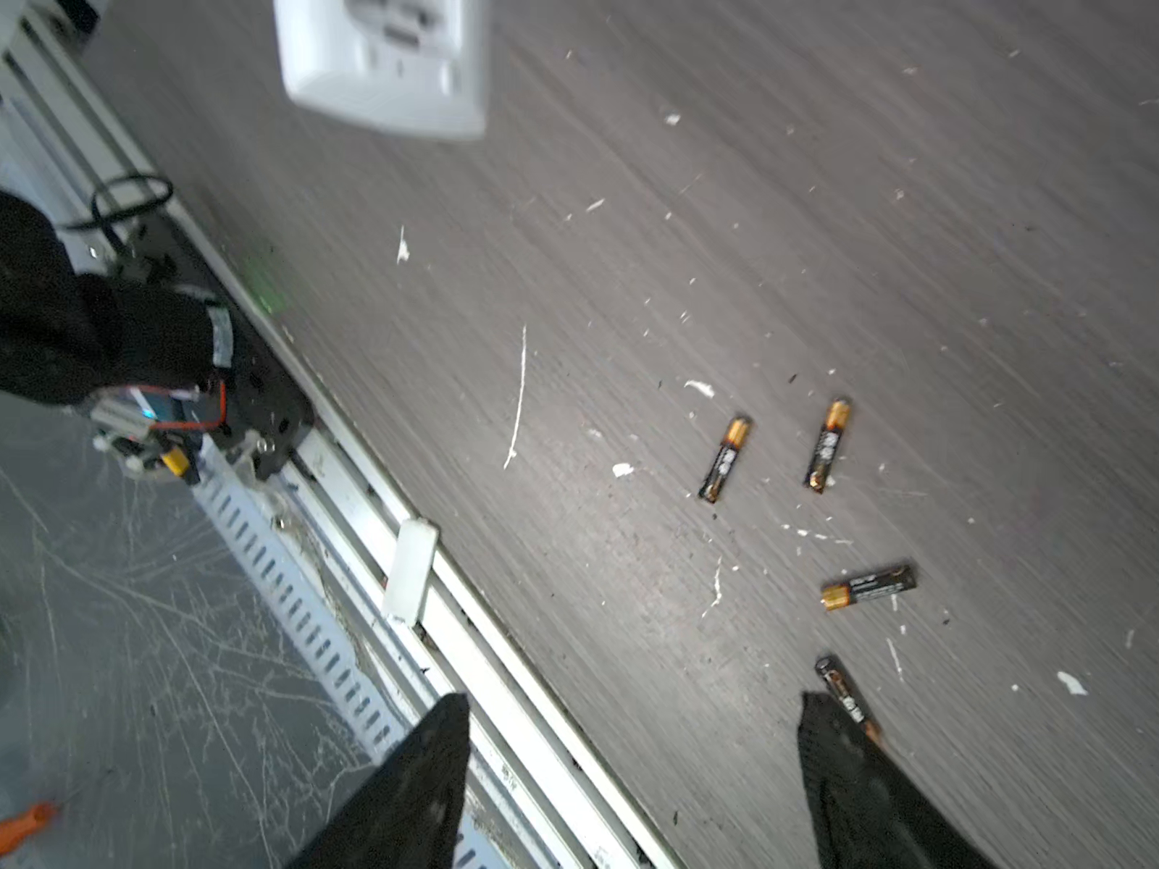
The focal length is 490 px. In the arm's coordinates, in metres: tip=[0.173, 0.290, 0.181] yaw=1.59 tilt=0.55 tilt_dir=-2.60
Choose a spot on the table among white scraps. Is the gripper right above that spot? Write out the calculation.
Table among white scraps: pixel (516, 399)
Spot straight below the gripper: (729, 539)
Gap right in the picture ~ -0.125 m
Gap up in the picture ~ 0.073 m
Picture right, in the arm's axes = (cos(yaw), sin(yaw)) = (cos(1.59), sin(1.59)) = (-0.019, 1.000)
Picture up, in the arm's axes = (-sin(yaw), cos(yaw)) = (-1.000, -0.019)
Move = gap right * picture right + gap up * picture up = -0.125 * (-0.019, 1.000) + 0.073 * (-1.000, -0.019) = (-0.071, -0.126) m
Target = tip + move = (0.173, 0.290) + (-0.071, -0.126) = (0.102, 0.164) m
Distance to move = sqrt((-0.071)**2 + (-0.126)**2) = 0.145 m
Lined up (within 0.02 m)? 0.145 >= 0.02, so no
